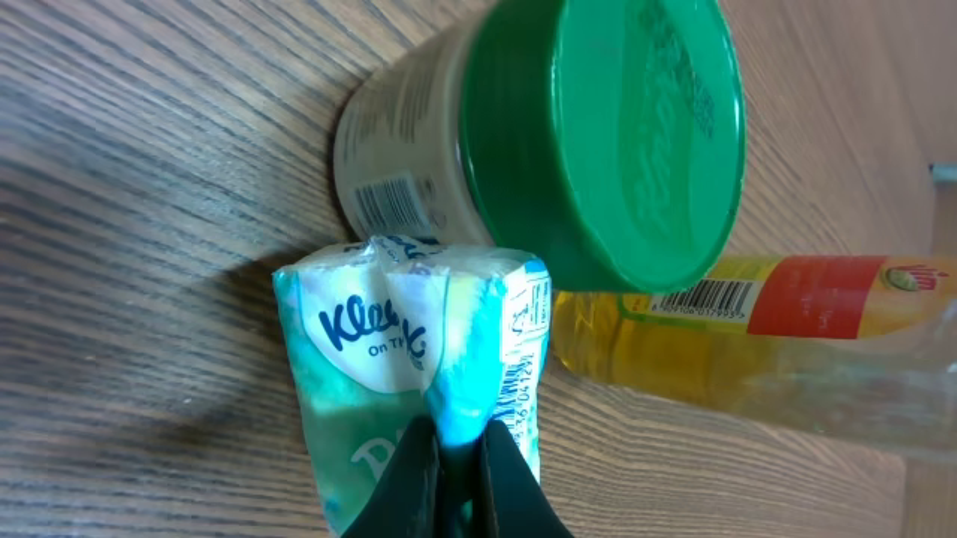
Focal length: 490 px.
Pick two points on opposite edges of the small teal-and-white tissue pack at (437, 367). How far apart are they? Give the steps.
Real span ~ 5.0 cm
Edge pixels: (299, 396), (545, 345)
Apparent span = sqrt((545 - 299)**2 + (396 - 345)**2) = 251 px
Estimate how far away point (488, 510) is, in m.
0.067
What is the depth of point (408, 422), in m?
0.091
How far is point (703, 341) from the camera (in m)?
0.144
